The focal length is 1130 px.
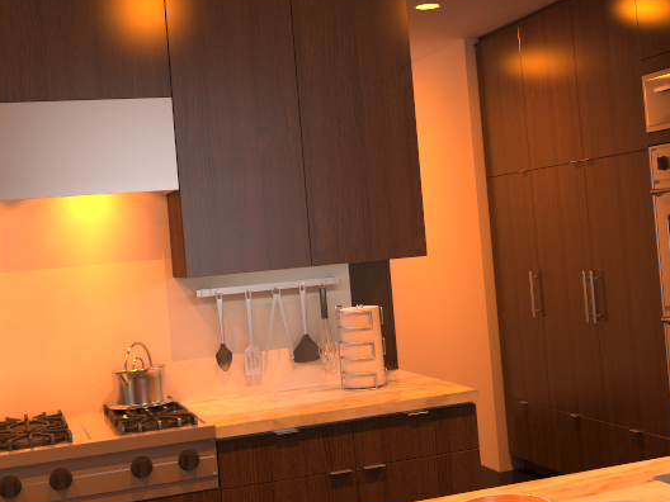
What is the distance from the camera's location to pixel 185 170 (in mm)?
3912

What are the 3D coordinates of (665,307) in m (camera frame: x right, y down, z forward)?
(1.47, 0.25, 4.91)

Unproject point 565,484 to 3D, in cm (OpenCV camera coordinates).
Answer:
(48, 49, 234)

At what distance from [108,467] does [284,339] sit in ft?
3.34

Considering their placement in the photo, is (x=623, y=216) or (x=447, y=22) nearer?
(x=623, y=216)

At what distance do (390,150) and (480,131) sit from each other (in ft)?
8.66

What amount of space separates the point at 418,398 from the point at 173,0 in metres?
1.60

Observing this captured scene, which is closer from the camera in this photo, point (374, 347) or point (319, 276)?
point (374, 347)

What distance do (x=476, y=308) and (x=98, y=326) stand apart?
10.4 feet

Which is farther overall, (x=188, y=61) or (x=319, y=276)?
(x=319, y=276)

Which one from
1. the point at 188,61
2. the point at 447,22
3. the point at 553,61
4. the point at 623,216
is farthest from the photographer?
the point at 447,22

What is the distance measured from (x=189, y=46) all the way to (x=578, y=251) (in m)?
2.54

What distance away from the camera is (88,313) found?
4.12 metres

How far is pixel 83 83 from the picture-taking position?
3.82 m

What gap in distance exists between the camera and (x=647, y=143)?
4931 millimetres

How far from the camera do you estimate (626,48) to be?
16.5 ft

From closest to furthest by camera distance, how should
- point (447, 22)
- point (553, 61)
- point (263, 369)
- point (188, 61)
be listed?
point (188, 61)
point (263, 369)
point (553, 61)
point (447, 22)

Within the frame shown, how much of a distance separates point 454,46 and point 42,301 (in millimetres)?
3511

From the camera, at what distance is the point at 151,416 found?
12.6 feet

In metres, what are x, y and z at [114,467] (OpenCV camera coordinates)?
(-0.66, 0.65, 3.49)

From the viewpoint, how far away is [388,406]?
3723 mm

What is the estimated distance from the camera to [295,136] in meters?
4.02

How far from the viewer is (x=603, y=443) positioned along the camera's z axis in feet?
18.2
